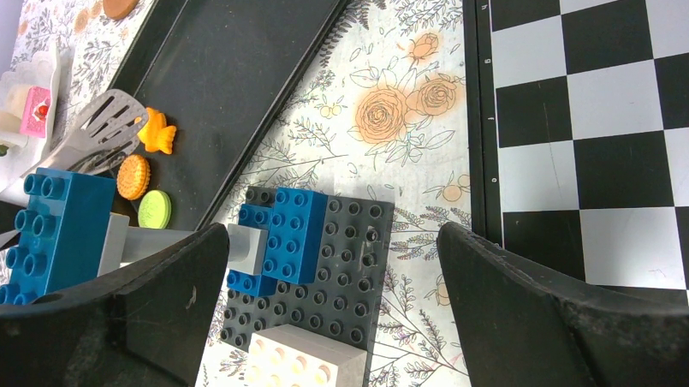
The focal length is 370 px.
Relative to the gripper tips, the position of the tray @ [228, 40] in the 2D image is higher.
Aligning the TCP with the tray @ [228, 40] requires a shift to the left.
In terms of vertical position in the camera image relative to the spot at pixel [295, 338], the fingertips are further up.
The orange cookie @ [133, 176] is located 321 mm from the end effector's fingertips.
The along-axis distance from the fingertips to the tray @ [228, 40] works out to 264 mm.
